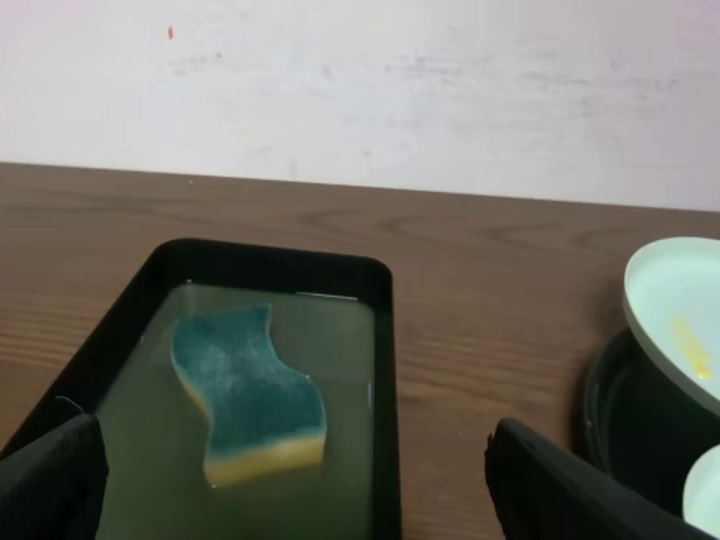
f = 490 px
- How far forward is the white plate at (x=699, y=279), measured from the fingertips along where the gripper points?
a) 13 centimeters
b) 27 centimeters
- b
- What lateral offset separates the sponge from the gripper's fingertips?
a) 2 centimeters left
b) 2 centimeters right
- a
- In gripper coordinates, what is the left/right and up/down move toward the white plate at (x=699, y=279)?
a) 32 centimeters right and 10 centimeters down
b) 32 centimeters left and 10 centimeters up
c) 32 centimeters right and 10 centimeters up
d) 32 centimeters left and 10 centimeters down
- a
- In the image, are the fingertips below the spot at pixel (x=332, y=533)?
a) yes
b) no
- b
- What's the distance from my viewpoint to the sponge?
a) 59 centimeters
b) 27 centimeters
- b
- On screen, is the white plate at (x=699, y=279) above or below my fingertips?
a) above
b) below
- a
